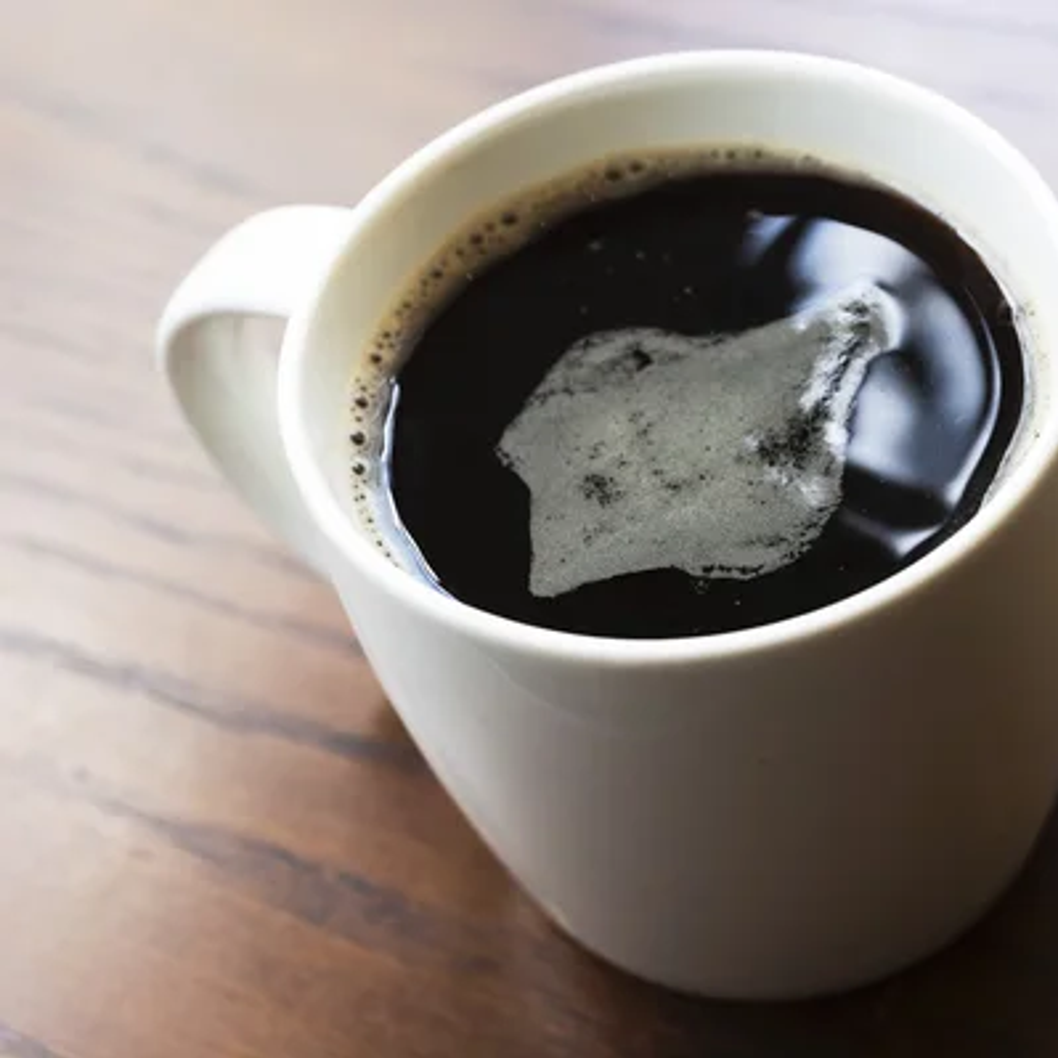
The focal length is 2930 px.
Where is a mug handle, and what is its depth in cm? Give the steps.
Location: (242, 359)
Endpoints: (255, 216), (255, 513)
Size in pixels = 513 - 216 = 297 px
Real size ≈ 3.5 cm
Depth = focal length · real size / size in pixels = 2930 · 3.5 / 297 = 34.5 cm
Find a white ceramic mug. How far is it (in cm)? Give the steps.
Location: (725, 730)
Endpoints: (399, 173), (971, 921)
Size in pixels = √((971 - 399)² + (921 - 173)²) = 942 px
Real size ≈ 10.2 cm
Depth = focal length · real size / size in pixels = 2930 · 10.2 / 942 = 31.7 cm
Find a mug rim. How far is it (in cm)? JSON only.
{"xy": [804, 624], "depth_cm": 28.7}
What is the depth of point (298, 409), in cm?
31.7
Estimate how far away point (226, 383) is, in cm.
35.0
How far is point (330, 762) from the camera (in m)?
0.38
